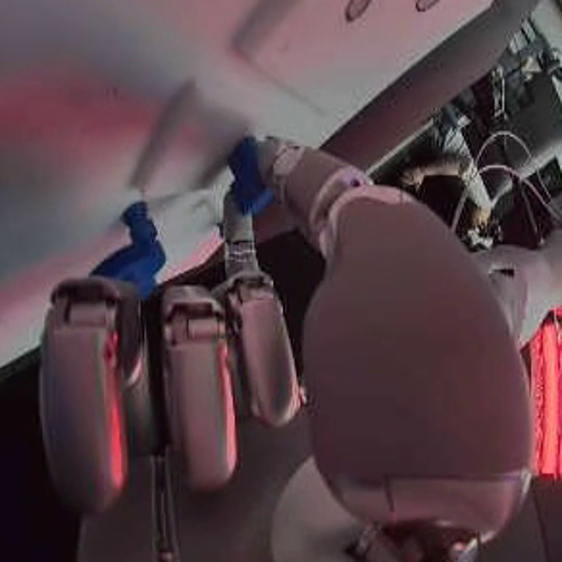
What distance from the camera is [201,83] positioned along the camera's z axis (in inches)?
3.04

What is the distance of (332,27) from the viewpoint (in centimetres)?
8.0

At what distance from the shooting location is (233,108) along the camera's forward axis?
10.0 centimetres

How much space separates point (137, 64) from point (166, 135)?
32 millimetres

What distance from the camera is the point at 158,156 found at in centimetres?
9.3

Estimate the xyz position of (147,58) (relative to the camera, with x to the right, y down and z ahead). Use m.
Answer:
(-0.038, -0.048, 0.056)

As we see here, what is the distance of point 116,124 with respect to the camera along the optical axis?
0.224 ft

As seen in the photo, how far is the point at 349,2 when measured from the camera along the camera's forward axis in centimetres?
7.0

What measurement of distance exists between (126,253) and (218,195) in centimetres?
7.0

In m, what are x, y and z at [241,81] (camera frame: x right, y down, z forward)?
(-0.016, -0.062, 0.089)

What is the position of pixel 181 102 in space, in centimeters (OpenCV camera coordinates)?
(-3.6, -5.0, 7.9)

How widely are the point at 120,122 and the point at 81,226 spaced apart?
52 mm

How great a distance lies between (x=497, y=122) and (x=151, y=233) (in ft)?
2.797

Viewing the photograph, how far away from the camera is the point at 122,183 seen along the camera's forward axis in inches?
3.79

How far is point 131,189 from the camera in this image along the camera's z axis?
105 mm

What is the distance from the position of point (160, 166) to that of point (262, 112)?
53 millimetres

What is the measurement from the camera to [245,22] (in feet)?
0.211
